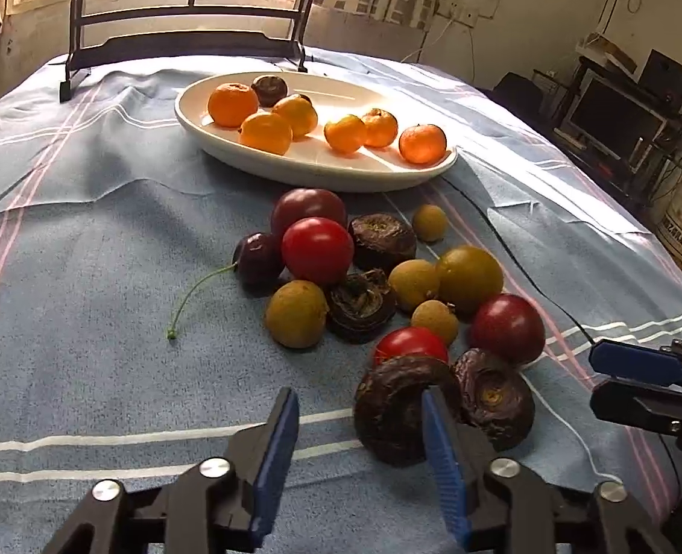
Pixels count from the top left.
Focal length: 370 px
Operator: What is the depth value of the spot at pixel 224,101? Reply in plain English.
Robot: Somewhere near 28.3 centimeters.
Operator: What's the length of the vector from the spot at pixel 451,272 to the spot at pixel 394,202? Reply in plain English.
Robot: 11.0 centimeters
Operator: Please tell me the depth of the blue striped cloth at 61,273 as seen from the camera. Reply in plain English.
Robot: About 15.8 centimeters.
Operator: The spot at pixel 299,228 and the white oval plate at 315,168: which is further from the camera? Reply in plain English.
Robot: The white oval plate at 315,168 lies farther out.
Operator: Depth of the spot at pixel 137,481 from the viewer? Reply in plain English.
Robot: I'd estimate 10.1 centimeters.
Operator: Checking: how far is the spot at pixel 394,202 from my camera right now? Reply in plain English.
Robot: 28.1 centimeters or so.
Operator: Is the separation between the spot at pixel 198,461 and the camera under 5 centimeters? (yes/no)
Robot: no
